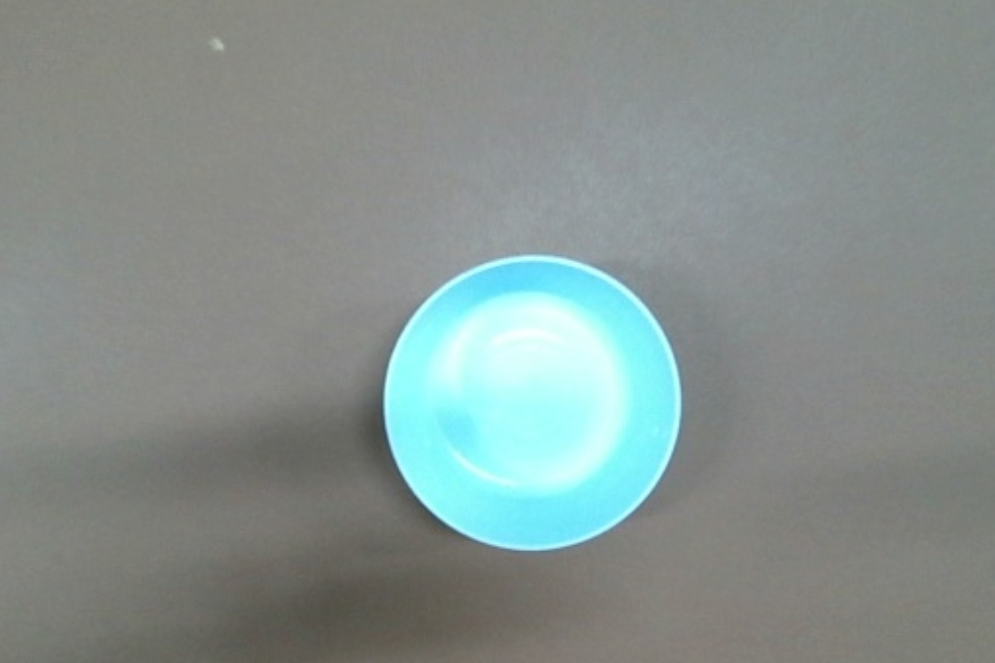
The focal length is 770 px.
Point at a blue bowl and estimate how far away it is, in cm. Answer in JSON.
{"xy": [530, 389], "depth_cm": 34.7}
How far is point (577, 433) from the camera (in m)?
0.349
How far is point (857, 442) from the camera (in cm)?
35.2
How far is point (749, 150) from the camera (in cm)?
33.1
